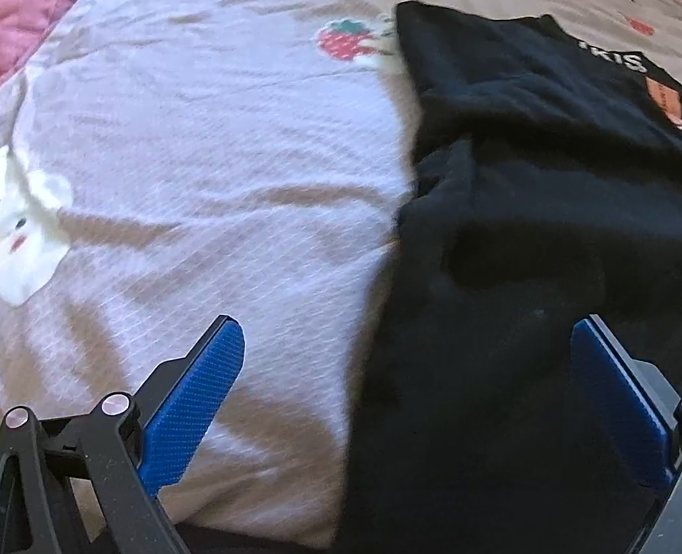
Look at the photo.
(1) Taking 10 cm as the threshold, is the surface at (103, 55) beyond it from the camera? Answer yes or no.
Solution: Yes
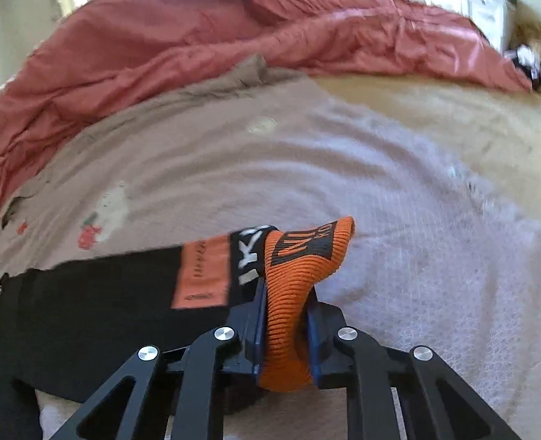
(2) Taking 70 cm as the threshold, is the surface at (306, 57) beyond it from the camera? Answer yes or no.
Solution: No
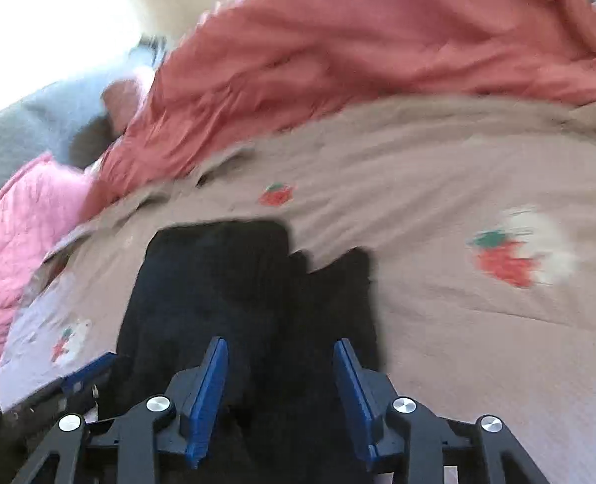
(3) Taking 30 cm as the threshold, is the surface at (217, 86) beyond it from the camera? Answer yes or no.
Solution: Yes
